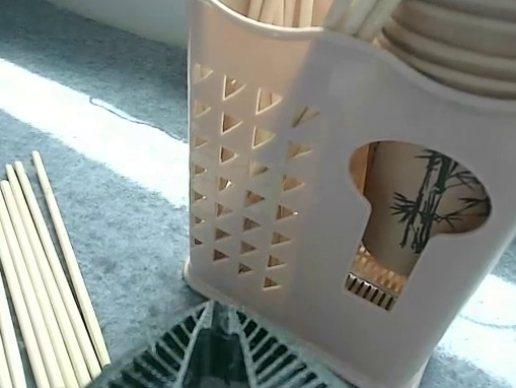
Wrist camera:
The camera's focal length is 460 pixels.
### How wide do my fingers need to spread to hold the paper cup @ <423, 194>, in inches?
about 1.6 inches

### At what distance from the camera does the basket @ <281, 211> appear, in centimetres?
about 19.7 centimetres

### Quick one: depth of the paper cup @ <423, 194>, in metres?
about 0.159 metres

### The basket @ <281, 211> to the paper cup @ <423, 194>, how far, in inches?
about 2.4 inches

